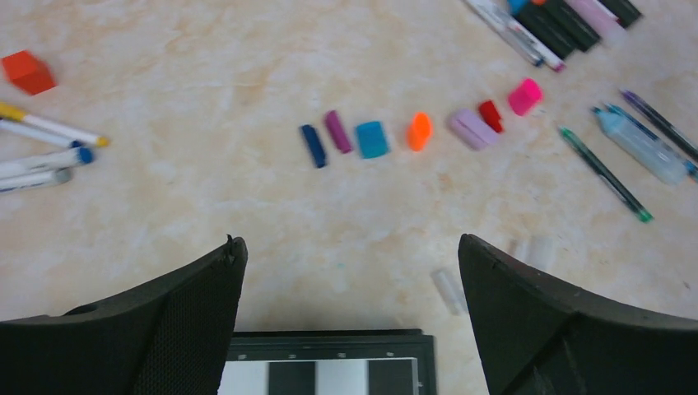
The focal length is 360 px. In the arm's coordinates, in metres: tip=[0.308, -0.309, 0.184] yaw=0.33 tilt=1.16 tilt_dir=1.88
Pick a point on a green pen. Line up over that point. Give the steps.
Green pen: at (568, 135)
Going straight down, the gripper lands at: (343, 274)
Offset right in the picture ≈ 0.219 m
Offset up in the picture ≈ 0.134 m
Picture right, in the arm's axes = (cos(yaw), sin(yaw)) = (cos(0.33), sin(0.33)) = (0.946, 0.324)
Picture up, in the arm's axes = (-sin(yaw), cos(yaw)) = (-0.324, 0.946)
Move = offset right × picture right + offset up × picture up = 0.219 × (0.946, 0.324) + 0.134 × (-0.324, 0.946) = (0.164, 0.198) m
New position = tip + move = (0.308, -0.309) + (0.164, 0.198) = (0.472, -0.111) m
Distance to move = √(0.164² + 0.198²) = 0.257 m
Lined up before moving (within 0.02 m)? 0.257 ≥ 0.02, so no
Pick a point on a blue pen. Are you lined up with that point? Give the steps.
Blue pen: at (611, 107)
Going straight down, the gripper lands at: (343, 274)
Offset right in the picture ≈ 0.270 m
Offset up in the picture ≈ 0.166 m
Picture right, in the arm's axes = (cos(yaw), sin(yaw)) = (cos(0.33), sin(0.33)) = (0.946, 0.324)
Picture up, in the arm's axes = (-sin(yaw), cos(yaw)) = (-0.324, 0.946)
Move = offset right × picture right + offset up × picture up = 0.270 × (0.946, 0.324) + 0.166 × (-0.324, 0.946) = (0.202, 0.245) m
New position = tip + move = (0.308, -0.309) + (0.202, 0.245) = (0.510, -0.064) m
Distance to move = √(0.202² + 0.245²) = 0.318 m
Lined up (within 0.02 m)? 0.318 ≥ 0.02, so no
